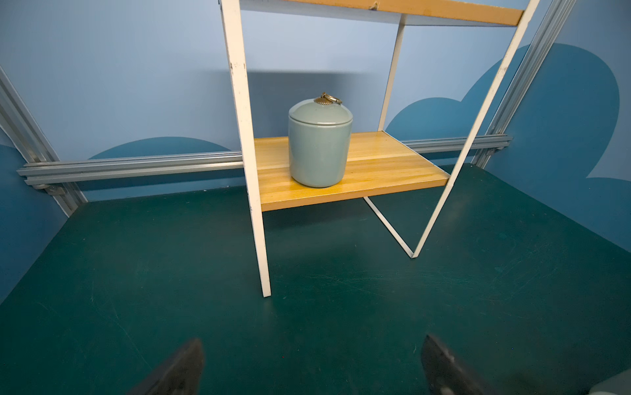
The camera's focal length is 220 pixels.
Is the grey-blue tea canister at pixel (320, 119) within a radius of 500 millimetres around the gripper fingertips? yep
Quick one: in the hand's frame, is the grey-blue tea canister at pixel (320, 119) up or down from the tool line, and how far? up 67 millimetres
